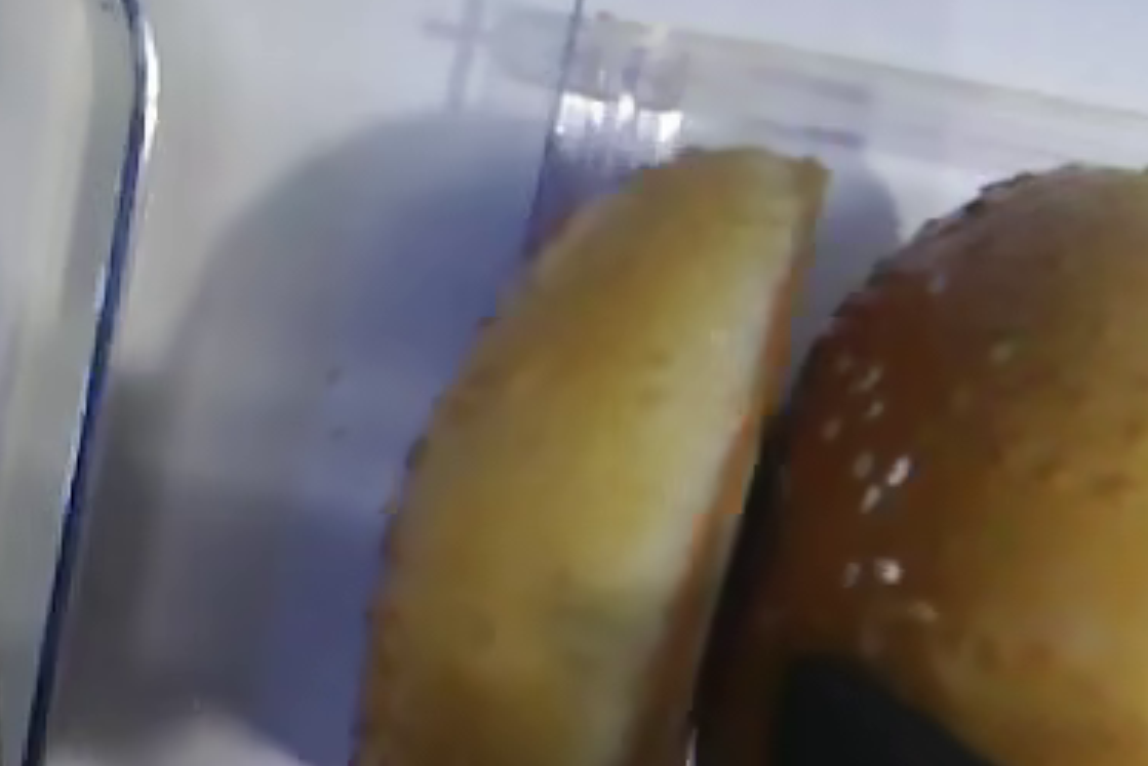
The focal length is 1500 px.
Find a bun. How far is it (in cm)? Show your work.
Pixel: (570, 502)
Edges: (386, 565), (700, 644)
Span in pixels = √((700 - 386)² + (644 - 565)²) = 324 px
Actual span ≈ 2.6 cm
Depth = focal length · actual span / span in pixels = 1500 · 2.6 / 324 = 12.0 cm
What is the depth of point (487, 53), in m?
0.206
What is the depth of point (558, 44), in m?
0.204
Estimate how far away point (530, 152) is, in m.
0.207
